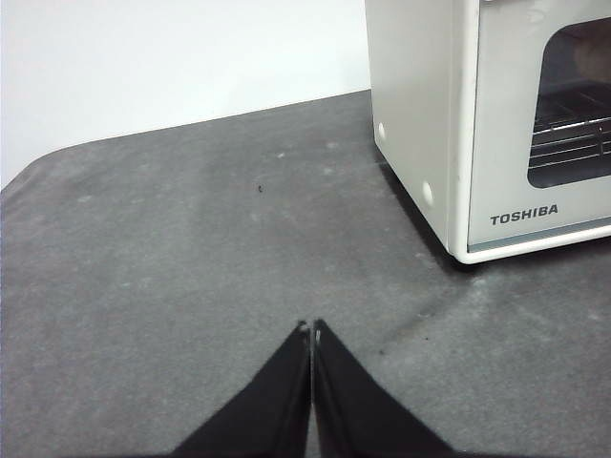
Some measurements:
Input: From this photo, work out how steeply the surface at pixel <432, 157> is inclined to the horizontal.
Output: 90 deg
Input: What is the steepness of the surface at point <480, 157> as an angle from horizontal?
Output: 88 deg
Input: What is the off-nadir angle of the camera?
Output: 57 deg
